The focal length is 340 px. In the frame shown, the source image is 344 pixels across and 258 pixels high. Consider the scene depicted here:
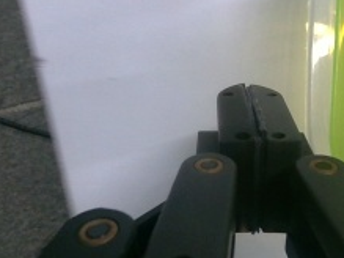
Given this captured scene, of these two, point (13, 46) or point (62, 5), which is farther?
point (13, 46)

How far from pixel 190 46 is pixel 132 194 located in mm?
56

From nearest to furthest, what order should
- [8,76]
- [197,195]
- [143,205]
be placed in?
[197,195], [143,205], [8,76]

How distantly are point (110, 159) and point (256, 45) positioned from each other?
0.069 metres

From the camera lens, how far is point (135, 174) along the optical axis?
120mm

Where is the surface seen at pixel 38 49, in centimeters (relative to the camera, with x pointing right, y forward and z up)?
(-4.4, 12.2, 2.7)

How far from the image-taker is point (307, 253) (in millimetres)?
68

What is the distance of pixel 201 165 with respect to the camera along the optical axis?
0.258 feet

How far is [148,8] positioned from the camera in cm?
12.6

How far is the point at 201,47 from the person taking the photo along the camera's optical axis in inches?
4.96

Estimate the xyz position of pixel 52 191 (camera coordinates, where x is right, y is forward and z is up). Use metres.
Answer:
(-0.268, 0.833, -0.142)

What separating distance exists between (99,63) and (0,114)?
2.648 ft

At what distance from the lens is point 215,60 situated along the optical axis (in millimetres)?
126

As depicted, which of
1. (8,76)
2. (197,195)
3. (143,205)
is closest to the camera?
(197,195)

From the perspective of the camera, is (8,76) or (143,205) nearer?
(143,205)

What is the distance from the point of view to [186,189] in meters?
0.069

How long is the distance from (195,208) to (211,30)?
83 mm

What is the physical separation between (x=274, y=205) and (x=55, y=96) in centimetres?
8.0

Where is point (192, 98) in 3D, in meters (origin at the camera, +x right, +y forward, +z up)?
(0.008, 0.124, 0.011)

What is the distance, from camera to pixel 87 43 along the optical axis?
4.87 inches

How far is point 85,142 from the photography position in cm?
12.0

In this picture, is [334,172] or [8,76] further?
[8,76]
